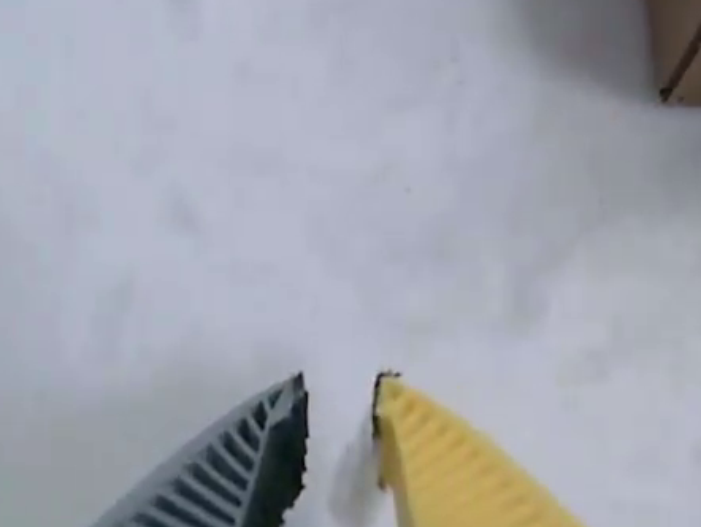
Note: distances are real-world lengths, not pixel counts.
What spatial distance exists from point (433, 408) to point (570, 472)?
4.5 centimetres

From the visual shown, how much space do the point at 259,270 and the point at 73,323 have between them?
4.6 cm

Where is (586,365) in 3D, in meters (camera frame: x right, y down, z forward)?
(0.052, 0.022, 0.157)

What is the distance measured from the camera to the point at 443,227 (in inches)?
6.76

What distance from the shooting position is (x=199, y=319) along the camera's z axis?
17.0 centimetres

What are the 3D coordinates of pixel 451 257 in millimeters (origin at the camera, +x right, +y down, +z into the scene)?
(24, -1, 169)

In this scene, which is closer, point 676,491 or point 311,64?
point 676,491

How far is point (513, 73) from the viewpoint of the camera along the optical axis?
7.27 inches

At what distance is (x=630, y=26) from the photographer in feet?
0.608

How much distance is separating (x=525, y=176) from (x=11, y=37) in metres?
0.149

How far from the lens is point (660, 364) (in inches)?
6.13

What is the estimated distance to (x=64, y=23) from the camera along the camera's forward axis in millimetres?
205

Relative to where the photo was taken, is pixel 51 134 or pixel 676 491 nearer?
pixel 676 491

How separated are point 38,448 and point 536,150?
13.7 centimetres

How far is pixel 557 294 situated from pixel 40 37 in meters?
0.158

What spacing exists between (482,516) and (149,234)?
4.51 inches

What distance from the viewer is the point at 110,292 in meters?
0.175

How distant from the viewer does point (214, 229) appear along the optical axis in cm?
17.8

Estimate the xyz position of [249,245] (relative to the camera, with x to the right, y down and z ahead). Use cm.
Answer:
(-2.5, -0.4, 17.6)

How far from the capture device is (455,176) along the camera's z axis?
6.93 inches
